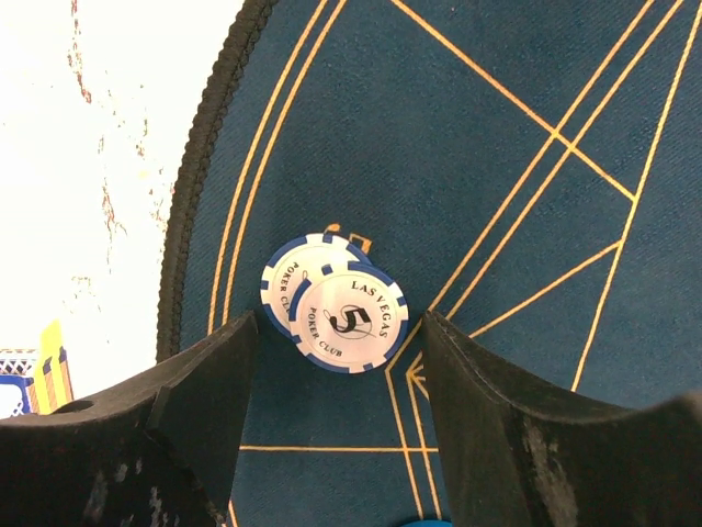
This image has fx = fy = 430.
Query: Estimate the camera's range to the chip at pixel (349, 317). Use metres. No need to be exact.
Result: Its depth is about 0.14 m.
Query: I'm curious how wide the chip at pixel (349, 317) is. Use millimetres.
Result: Around 39 mm across.
